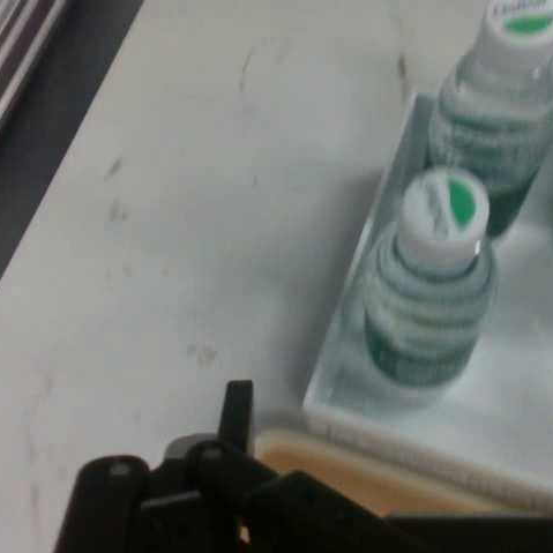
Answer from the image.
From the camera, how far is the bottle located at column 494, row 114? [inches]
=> 12.6 in
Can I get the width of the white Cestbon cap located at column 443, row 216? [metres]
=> 0.030 m
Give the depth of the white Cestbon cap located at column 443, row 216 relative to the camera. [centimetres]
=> 25.5 cm
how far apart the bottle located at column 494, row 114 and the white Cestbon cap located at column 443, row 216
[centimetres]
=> 9.0 cm
